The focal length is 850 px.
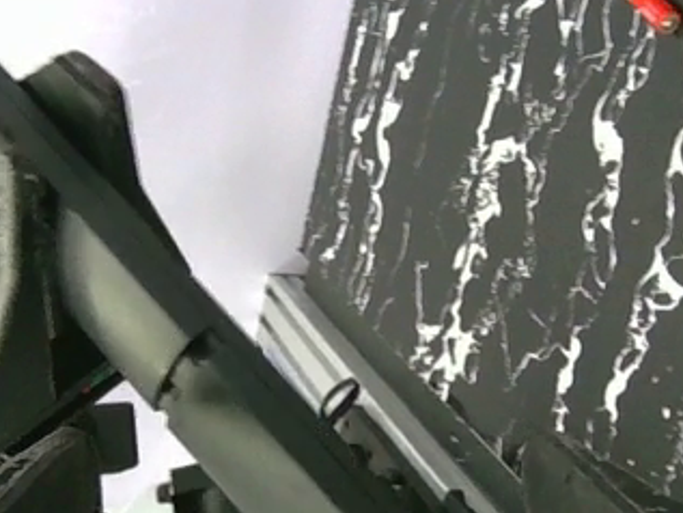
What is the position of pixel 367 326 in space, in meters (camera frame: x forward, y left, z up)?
(0.607, -0.018, -0.051)

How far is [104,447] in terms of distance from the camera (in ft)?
0.989

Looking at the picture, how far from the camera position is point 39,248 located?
14.5 cm

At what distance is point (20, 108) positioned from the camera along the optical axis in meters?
0.147

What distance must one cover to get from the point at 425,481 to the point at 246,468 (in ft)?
1.276

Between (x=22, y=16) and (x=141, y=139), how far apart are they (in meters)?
0.121

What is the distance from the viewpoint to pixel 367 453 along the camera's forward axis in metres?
0.563

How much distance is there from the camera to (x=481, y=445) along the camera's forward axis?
0.473 meters

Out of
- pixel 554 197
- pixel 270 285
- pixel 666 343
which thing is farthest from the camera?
pixel 270 285

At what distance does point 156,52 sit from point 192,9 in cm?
4.2

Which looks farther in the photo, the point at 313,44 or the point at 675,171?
the point at 313,44

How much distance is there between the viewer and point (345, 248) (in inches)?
25.58

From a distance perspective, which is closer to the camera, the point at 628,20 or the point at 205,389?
the point at 205,389

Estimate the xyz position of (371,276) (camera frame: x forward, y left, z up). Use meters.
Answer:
(0.605, -0.021, -0.016)

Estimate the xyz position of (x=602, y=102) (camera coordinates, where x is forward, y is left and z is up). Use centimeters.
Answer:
(40.8, -12.2, 7.2)

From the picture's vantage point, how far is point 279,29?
679mm

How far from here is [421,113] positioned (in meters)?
0.562

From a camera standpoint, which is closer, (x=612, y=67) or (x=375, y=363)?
(x=612, y=67)

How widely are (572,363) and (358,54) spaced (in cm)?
33.0

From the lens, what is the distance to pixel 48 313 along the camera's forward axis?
0.527ft

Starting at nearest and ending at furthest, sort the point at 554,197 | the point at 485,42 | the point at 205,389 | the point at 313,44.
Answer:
the point at 205,389 < the point at 554,197 < the point at 485,42 < the point at 313,44

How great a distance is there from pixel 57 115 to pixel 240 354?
0.053m

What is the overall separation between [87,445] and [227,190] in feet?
1.914
